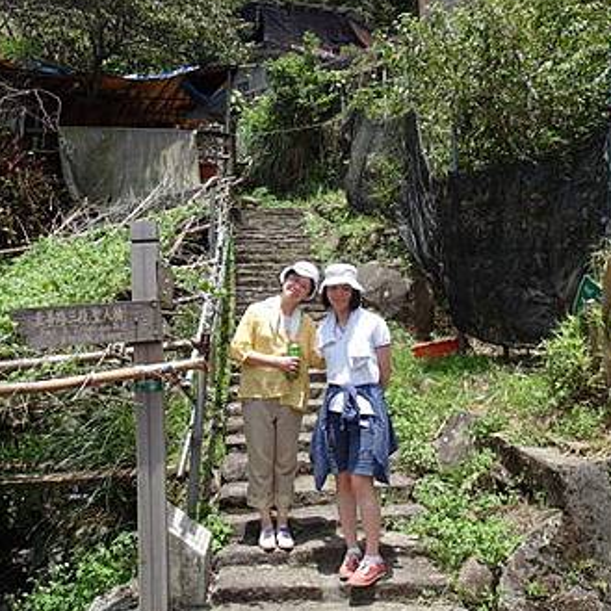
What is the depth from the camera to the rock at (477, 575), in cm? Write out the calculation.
Edges: (474, 557), (474, 600)
Real size across the view ≈ 23.1 cm
Apparent size = 600 − 557 = 43 px
Focal length ≈ 840 px
Distance = focal length × real size ÷ apparent size = 840 × 23.1 ÷ 43 = 451.3 cm
